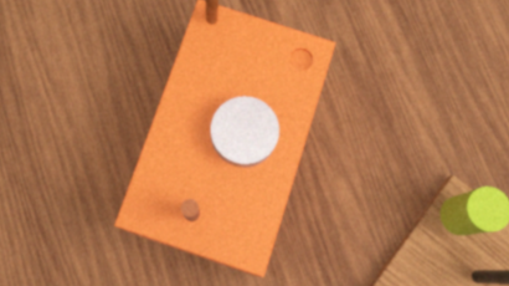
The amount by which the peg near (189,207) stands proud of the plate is 3.4 cm.
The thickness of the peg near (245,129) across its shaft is 3.6 cm.
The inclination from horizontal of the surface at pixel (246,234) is 0°.
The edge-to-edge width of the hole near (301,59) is 1.3 cm.
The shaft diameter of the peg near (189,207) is 0.9 cm.
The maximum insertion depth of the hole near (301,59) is 0.3 cm.
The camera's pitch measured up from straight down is 11°.
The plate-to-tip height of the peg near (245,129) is 1.5 cm.
